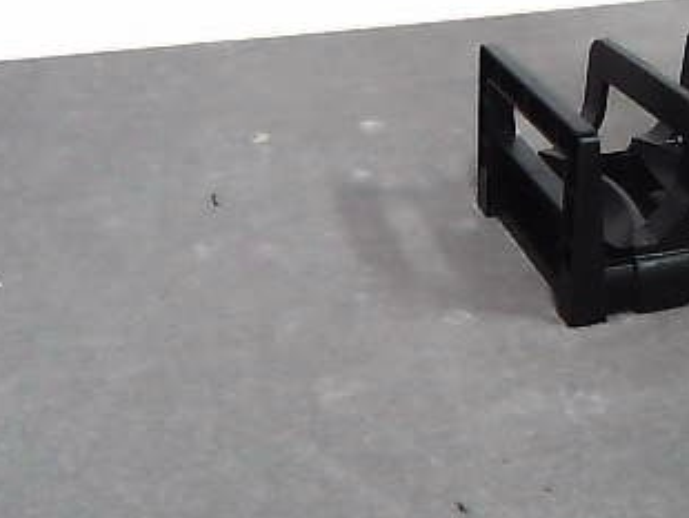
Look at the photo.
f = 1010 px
the spot at pixel column 96, row 383 distance to camera (cm): 37.5
depth to the spot at pixel column 72, row 161 (cm): 56.7
shallower of the spot at pixel column 556, row 52 and the spot at pixel column 678, row 432: spot at pixel column 678, row 432
